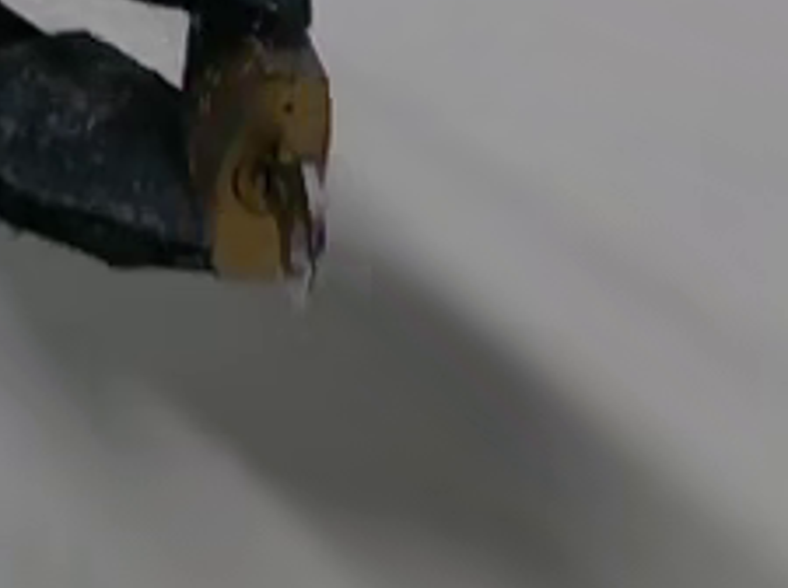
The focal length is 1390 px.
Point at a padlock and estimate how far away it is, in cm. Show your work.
Location: (257, 159)
Opposite edges: (259, 43), (259, 281)
Span in pixels = 281 - 43 = 238 px
Physical span ≈ 2.4 cm
Distance from the camera = focal length * physical span / span in pixels = 1390 * 2.4 / 238 = 14.0 cm
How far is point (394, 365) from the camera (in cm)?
23.6
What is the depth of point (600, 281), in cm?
23.6
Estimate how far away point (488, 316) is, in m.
0.24
